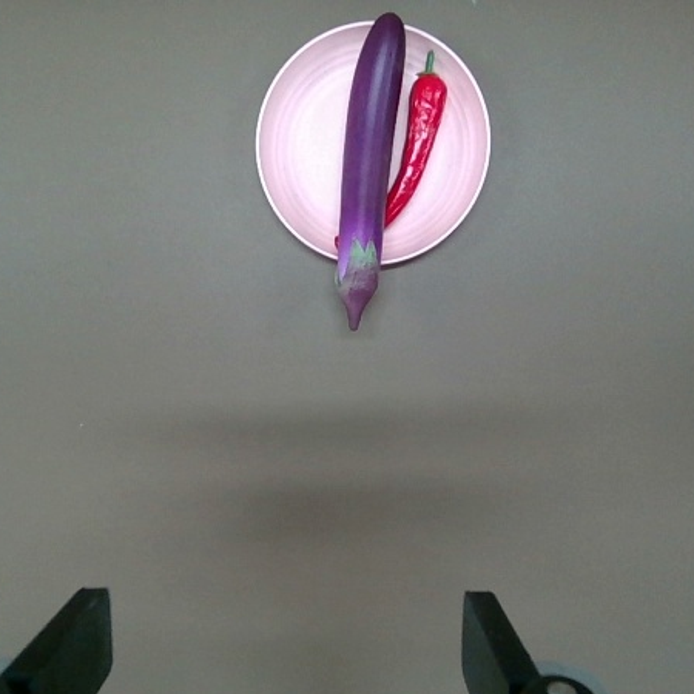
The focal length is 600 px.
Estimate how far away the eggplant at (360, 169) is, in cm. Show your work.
Real span ~ 3.7 cm
Edge pixels: (343, 167), (389, 173)
Apparent span = sqrt((389 - 343)**2 + (173 - 167)**2) = 46 px
Depth = focal length * real span / apparent span = 600 * 3.7 / 46 = 48.3 cm
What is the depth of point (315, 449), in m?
0.565
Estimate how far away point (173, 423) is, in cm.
56.9
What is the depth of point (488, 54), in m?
0.509
